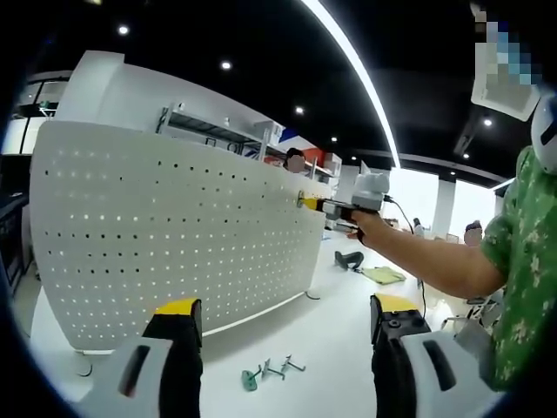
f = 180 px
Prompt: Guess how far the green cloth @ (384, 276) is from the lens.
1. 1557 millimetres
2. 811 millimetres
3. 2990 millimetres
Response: 2

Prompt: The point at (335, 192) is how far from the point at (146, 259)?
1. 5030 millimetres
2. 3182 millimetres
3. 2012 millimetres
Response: 1

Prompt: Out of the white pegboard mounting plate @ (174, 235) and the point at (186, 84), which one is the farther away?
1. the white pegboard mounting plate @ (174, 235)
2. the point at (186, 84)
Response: 2

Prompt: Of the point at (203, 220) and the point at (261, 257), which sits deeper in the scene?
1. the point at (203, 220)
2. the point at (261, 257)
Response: 2

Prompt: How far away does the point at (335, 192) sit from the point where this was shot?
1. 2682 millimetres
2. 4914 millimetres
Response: 2

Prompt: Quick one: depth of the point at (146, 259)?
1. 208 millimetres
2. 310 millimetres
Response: 1

